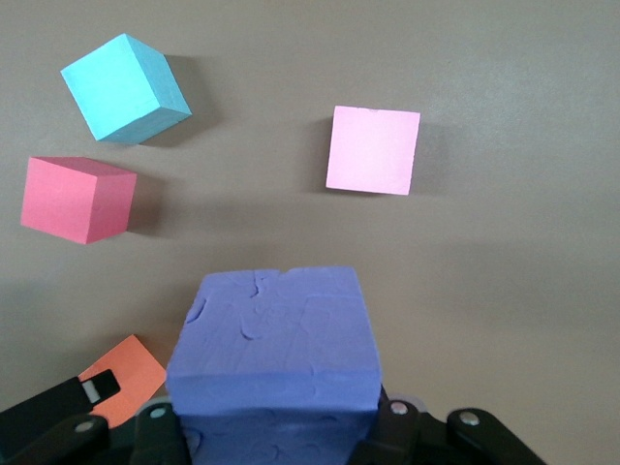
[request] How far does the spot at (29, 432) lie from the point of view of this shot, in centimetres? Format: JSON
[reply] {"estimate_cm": 23.6}
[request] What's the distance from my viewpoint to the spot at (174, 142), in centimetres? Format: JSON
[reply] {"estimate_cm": 34.8}
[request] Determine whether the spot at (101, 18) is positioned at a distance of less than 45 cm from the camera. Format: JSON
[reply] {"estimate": true}
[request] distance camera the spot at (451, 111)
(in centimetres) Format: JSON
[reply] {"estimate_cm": 32.0}
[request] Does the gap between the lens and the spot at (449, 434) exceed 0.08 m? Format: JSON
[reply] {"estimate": true}
